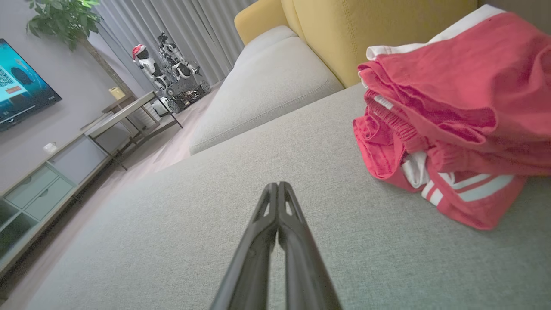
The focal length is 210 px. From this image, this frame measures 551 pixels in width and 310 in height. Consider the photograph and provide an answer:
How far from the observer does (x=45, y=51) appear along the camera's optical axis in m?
2.310

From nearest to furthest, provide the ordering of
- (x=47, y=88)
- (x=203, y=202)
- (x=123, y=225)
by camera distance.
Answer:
(x=203, y=202)
(x=123, y=225)
(x=47, y=88)

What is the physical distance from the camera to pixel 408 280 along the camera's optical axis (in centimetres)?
15.8

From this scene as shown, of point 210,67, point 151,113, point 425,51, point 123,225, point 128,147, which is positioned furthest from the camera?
point 210,67

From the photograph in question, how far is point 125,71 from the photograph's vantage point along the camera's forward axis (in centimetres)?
336.9

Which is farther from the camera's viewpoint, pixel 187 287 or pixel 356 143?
pixel 356 143

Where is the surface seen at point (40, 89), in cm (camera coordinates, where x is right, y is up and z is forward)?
(-251.8, 88.5, 213.6)

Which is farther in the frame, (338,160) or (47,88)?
(47,88)

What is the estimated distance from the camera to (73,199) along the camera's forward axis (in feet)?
6.948

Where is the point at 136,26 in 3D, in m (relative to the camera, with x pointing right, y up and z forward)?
(-2.138, 2.245, 3.152)

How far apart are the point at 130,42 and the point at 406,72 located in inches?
172.99

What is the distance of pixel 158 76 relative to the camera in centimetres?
330.3

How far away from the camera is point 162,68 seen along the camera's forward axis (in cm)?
332.2

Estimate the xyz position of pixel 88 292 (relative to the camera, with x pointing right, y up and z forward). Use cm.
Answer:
(-29.3, -18.9, 31.9)

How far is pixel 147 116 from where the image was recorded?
3072mm

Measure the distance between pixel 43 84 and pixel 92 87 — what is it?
61.7cm

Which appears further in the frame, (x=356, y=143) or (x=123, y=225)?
(x=123, y=225)

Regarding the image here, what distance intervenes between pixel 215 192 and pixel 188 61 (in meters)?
3.570

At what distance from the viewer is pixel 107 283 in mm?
311

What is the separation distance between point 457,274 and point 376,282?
0.056 meters

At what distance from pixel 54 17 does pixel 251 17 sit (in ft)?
7.650

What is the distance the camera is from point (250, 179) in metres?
0.321

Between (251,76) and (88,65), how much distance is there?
3.232 meters
